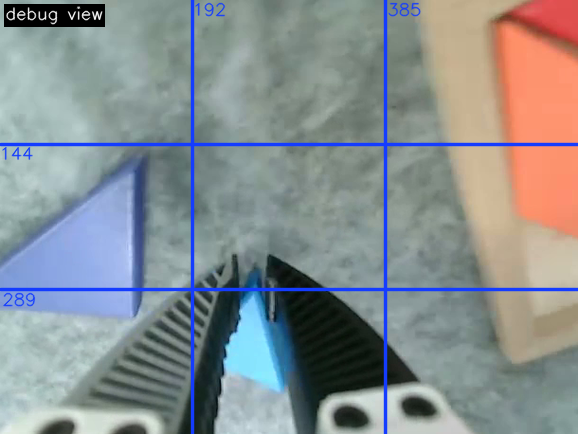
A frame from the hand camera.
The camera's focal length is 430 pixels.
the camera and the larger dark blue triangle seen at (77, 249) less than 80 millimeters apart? no
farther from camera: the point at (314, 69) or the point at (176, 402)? the point at (314, 69)
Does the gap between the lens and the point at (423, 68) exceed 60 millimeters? yes
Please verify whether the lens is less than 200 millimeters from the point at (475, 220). yes
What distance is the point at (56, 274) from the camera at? 111 millimeters
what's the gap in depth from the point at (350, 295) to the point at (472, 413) 35 millimeters
